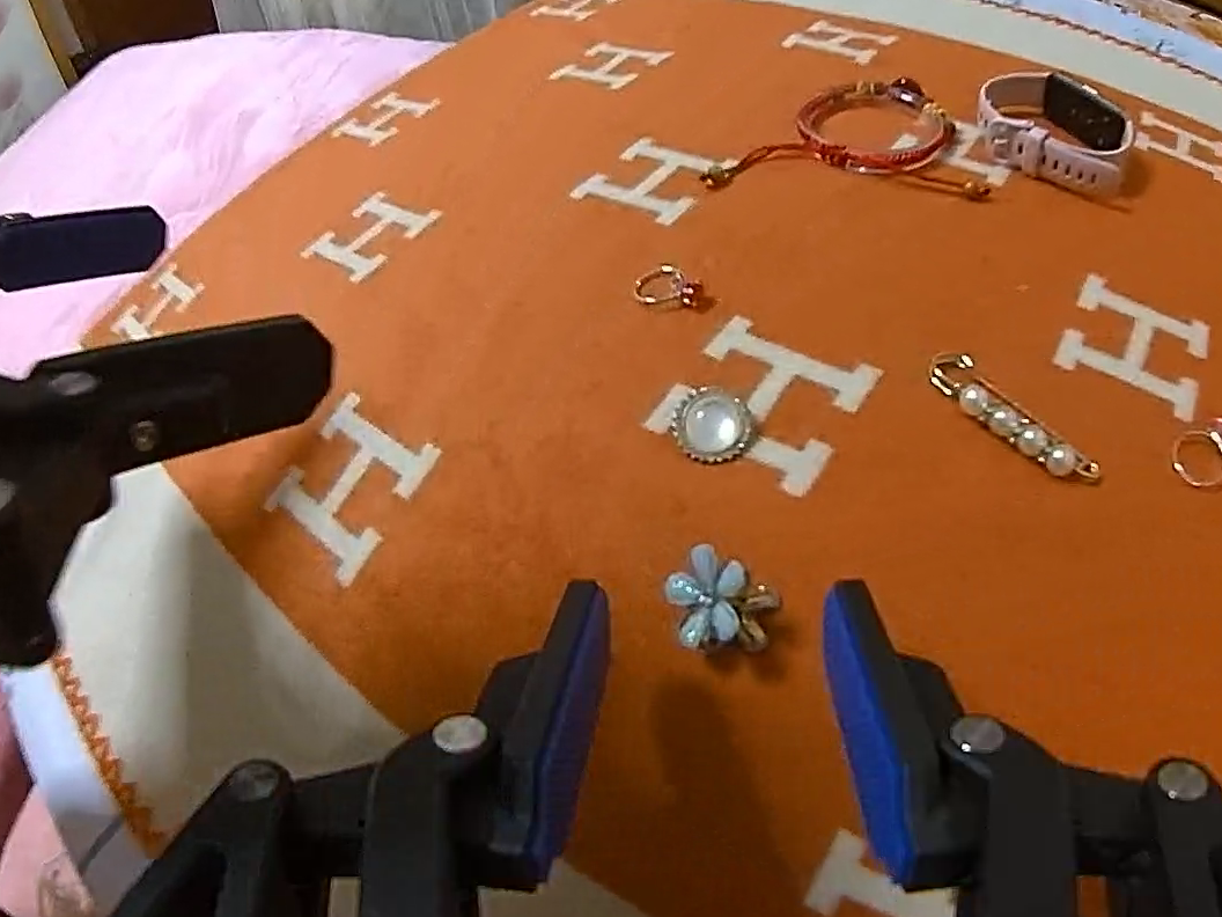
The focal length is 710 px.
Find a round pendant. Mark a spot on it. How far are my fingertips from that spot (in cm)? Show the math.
Where the fingertips would meet: pixel (721, 611), depth ≈ 12.9 cm
Round pendant: pixel (714, 425), depth ≈ 17.8 cm
Ahead = object depth - fingertip depth = 17.8 - 12.9 = 4.9 cm
Right of the fingertips ≈ -0.1 cm
Down from the fingertips ≈ -3.4 cm
Total distance = √(ahead² + right² + down²) = √(4.9² + (-0.1)² + (-3.4)²) = 6.0 cm
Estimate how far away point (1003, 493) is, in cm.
15.9
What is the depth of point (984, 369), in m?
0.183
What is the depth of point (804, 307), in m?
0.201
